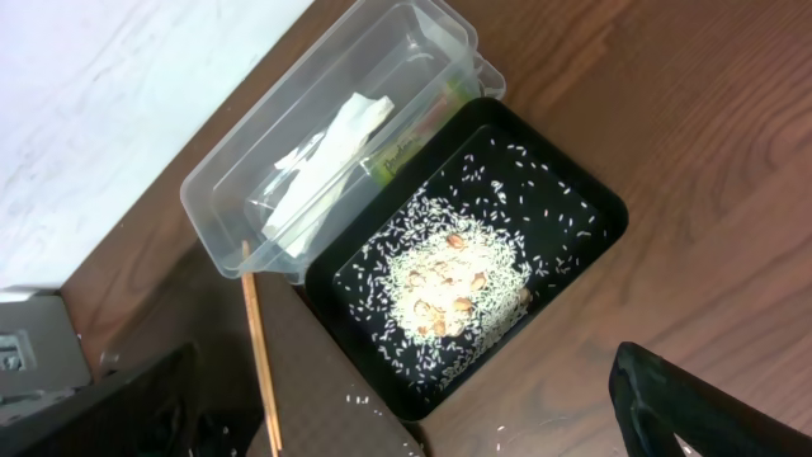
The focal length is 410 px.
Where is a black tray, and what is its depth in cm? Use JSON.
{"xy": [581, 207], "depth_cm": 38.0}
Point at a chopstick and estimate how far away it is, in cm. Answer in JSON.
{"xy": [251, 286], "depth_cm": 49.0}
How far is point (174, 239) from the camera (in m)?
0.56
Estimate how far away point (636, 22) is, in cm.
39.6
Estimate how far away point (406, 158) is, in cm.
43.2
